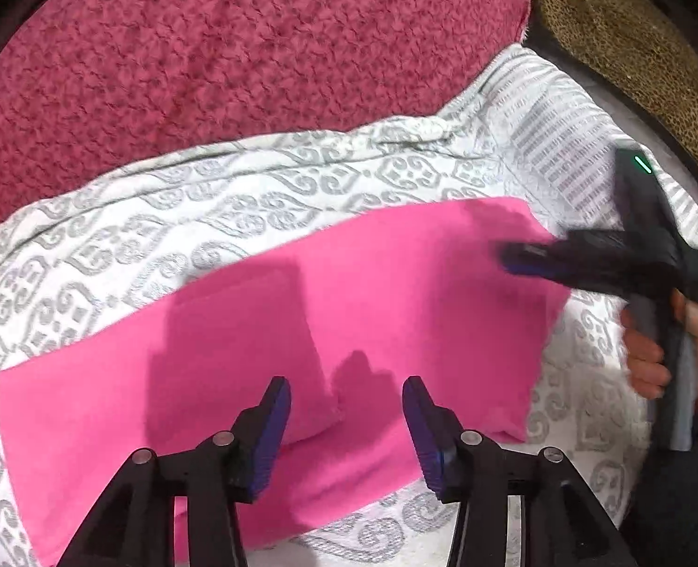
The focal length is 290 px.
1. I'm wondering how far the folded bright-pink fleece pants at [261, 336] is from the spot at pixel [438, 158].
Approx. 0.381 m.
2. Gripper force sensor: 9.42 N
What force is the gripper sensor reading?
The gripper force sensor reads 9.42 N.
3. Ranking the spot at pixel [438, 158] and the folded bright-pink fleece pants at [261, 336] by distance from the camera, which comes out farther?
The spot at pixel [438, 158].
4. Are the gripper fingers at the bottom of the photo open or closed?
Open
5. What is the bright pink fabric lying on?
The bright pink fabric is lying on a white cover with a grey pattern.
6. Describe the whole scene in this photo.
A bright pink piece of fabric that looks like clothing lies on a white cover with a grey swirling pattern, with a dark red textured cloth behind it. Two black gripper fingers reach in from the bottom edge. At the right, a hand holds another black gripper-like device, which is blurred.
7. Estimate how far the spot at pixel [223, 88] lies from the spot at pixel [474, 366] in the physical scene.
Approx. 0.361 m.
